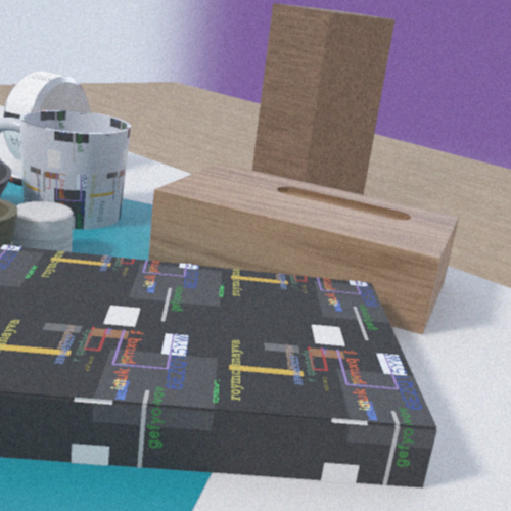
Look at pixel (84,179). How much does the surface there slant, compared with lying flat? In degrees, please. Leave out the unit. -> 87
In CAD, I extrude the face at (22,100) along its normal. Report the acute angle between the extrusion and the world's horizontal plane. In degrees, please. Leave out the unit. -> 32
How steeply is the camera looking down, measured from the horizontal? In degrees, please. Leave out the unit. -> 21
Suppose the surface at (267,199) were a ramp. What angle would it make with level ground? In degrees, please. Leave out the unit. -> 0
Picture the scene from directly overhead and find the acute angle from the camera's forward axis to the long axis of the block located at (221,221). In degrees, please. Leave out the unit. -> 71
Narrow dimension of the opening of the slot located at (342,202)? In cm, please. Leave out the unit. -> 2.3
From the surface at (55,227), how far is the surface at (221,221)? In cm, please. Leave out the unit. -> 10.3
